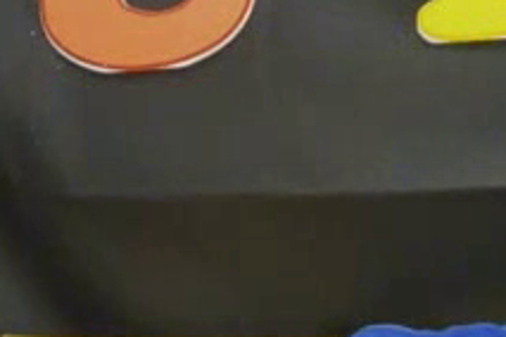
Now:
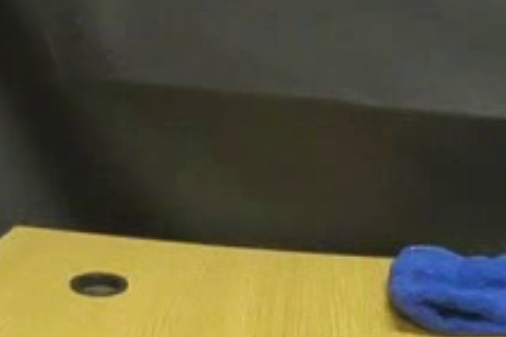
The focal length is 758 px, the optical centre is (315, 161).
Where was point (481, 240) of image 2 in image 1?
[438, 314]
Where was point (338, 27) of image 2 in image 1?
[268, 117]
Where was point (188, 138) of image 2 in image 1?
[147, 240]
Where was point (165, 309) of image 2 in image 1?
out of view
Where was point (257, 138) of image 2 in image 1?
[209, 234]
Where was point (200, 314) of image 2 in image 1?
out of view
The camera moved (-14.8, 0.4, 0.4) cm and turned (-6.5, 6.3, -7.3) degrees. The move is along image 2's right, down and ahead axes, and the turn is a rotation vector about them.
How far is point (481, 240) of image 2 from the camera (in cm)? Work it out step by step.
Match in image 1: (438, 314)
Lens distortion: too large to triangulate
Depth by eye ≈ 79.5 cm
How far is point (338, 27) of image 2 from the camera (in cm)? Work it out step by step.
Match in image 1: (268, 117)
Lens distortion: too large to triangulate
Depth by eye ≈ 77.3 cm
